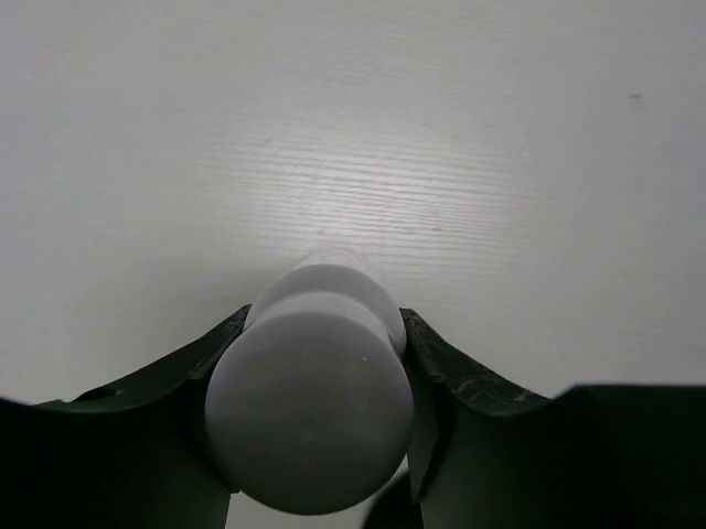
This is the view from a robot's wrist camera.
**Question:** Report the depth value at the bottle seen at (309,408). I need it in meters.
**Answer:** 0.074 meters

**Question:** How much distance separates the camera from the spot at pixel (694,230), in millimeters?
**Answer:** 265 millimeters

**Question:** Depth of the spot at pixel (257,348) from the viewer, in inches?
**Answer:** 3.0 inches

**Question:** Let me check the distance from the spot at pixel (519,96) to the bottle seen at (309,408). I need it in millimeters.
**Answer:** 248 millimeters

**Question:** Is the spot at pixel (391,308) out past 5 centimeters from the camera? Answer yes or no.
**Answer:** yes

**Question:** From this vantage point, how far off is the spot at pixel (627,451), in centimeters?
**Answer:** 3.1 centimeters

